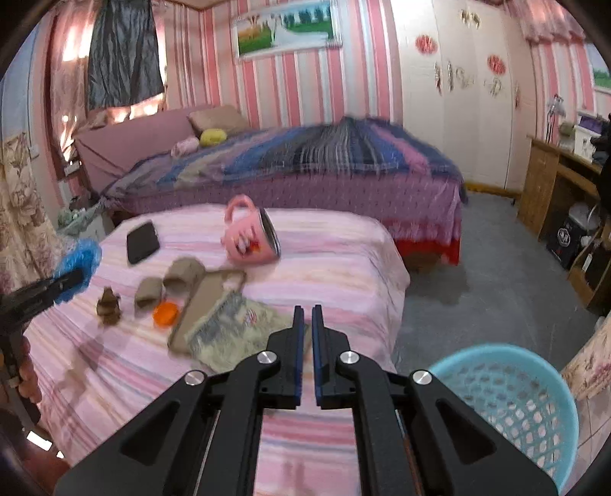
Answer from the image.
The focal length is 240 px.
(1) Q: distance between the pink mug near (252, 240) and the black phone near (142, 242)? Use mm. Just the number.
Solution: 307
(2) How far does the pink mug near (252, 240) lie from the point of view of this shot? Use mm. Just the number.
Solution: 320
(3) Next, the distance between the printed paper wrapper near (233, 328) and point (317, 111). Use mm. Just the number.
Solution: 2789
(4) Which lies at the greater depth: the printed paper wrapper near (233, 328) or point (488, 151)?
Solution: point (488, 151)
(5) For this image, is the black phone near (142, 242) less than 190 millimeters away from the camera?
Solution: no
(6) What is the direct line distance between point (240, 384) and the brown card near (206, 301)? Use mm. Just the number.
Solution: 257
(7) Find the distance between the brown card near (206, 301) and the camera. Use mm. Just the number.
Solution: 291
